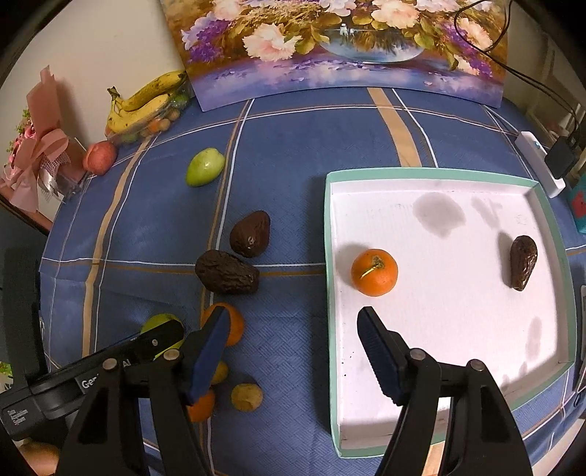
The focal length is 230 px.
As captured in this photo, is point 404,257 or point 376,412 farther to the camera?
point 404,257

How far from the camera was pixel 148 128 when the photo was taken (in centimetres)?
33.2

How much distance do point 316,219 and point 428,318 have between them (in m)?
0.134

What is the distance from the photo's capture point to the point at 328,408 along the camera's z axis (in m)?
0.144

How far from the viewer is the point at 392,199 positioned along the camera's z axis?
7.74 inches

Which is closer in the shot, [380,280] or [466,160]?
[380,280]

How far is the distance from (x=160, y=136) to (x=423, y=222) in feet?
1.466

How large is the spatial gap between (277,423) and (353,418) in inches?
2.46

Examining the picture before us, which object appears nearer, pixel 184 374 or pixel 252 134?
pixel 184 374

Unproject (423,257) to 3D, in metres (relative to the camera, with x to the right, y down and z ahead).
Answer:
(0.114, 0.005, 0.172)

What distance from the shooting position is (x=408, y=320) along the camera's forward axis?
0.513 feet

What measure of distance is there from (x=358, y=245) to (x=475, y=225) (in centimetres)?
13.2

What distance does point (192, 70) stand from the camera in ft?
0.852

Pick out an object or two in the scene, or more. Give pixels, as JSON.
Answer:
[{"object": "white tray", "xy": [546, 220]}, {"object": "dark avocado", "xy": [523, 262]}]

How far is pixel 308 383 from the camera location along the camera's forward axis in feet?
0.509

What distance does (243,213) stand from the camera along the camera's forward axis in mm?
224

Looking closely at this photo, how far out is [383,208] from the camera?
7.68 inches

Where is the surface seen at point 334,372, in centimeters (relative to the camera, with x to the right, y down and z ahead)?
(2.9, 8.2, 13.5)
